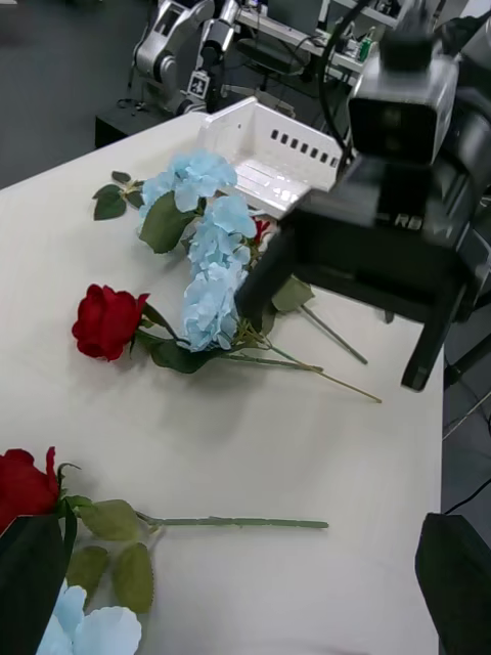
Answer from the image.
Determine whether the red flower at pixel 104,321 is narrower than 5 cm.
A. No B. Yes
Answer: A. No
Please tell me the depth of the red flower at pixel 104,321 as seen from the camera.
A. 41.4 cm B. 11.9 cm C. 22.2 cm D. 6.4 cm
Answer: A. 41.4 cm
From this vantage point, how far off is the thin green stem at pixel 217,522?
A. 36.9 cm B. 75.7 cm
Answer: A. 36.9 cm
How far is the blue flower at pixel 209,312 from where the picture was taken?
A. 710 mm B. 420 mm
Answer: B. 420 mm
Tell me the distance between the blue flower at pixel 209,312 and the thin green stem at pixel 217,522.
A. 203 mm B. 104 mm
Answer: A. 203 mm
